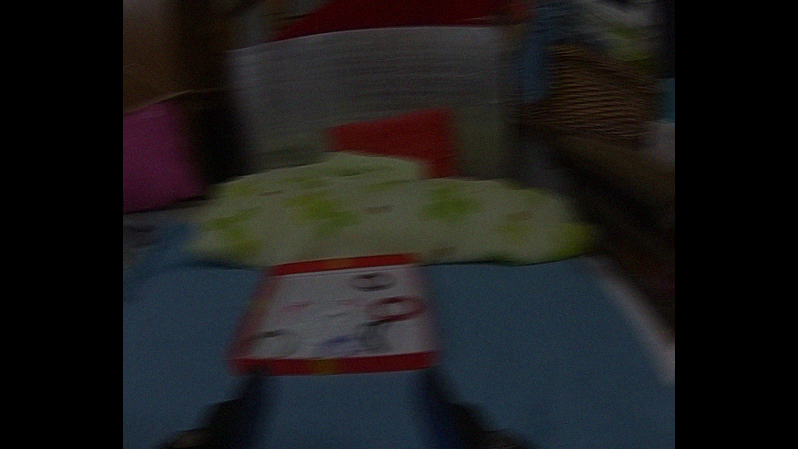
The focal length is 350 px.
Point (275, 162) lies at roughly one hundred twenty-six centimetres from the camera.
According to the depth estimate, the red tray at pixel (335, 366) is forty centimetres from the camera.
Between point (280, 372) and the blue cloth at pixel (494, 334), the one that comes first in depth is point (280, 372).
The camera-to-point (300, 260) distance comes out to sixty-six centimetres.
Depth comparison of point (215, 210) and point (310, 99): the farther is point (310, 99).
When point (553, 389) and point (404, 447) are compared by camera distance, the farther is point (553, 389).
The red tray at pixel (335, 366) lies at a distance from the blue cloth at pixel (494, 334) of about twenty-three centimetres.
